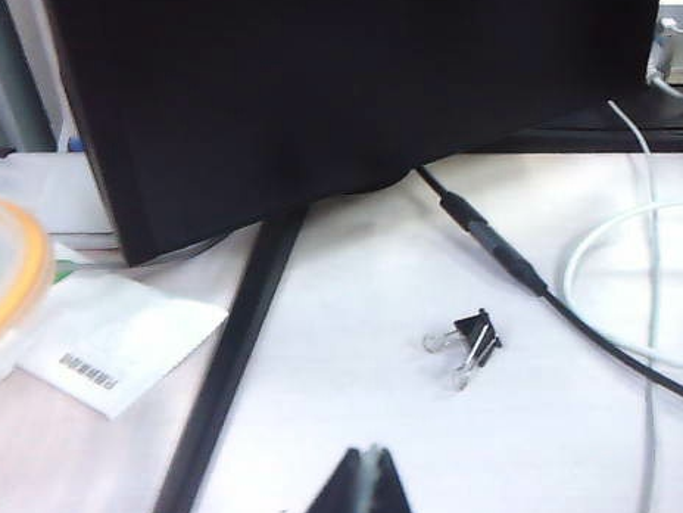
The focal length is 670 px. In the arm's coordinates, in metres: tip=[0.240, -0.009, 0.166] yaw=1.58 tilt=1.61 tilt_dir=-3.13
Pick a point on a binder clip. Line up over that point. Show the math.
Binder clip: pixel (467, 338)
Where the gripper would land: below the image
Error right in the image ≈ 0.023 m
Error up in the image ≈ 0.179 m
Image right, in the arm's axes = (cos(yaw), sin(yaw)) = (cos(1.58), sin(1.58)) = (-0.009, 1.000)
Image up, in the arm's axes = (-sin(yaw), cos(yaw)) = (-1.000, -0.009)
Move = error right × image right + error up × image up = 0.023 × (-0.009, 1.000) + 0.179 × (-1.000, -0.009) = (-0.179, 0.021) m
Target = tip + move = (0.240, -0.009) + (-0.179, 0.021) = (0.061, 0.012) m
Length of the move = √((-0.179)² + 0.021²) = 0.180 m
Lined up to begin with (within 0.02 m)? 0.180 ≥ 0.02, so no
